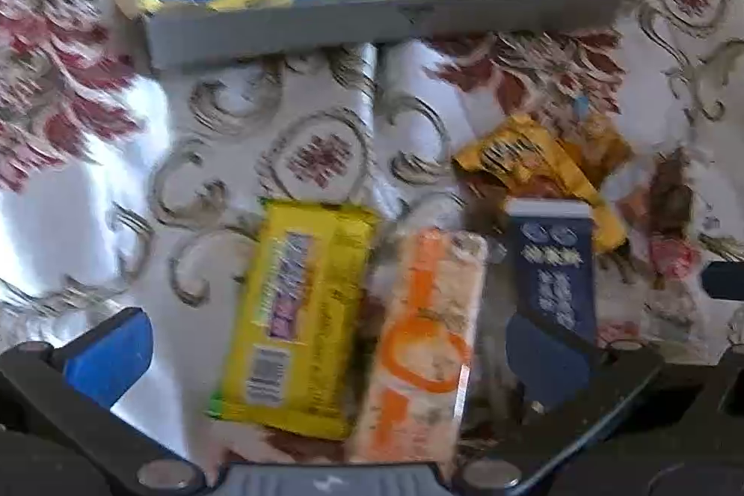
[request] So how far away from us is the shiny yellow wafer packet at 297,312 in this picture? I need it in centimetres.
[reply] 23.8 centimeters
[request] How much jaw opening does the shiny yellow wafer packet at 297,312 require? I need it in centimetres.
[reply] 5.1 centimeters
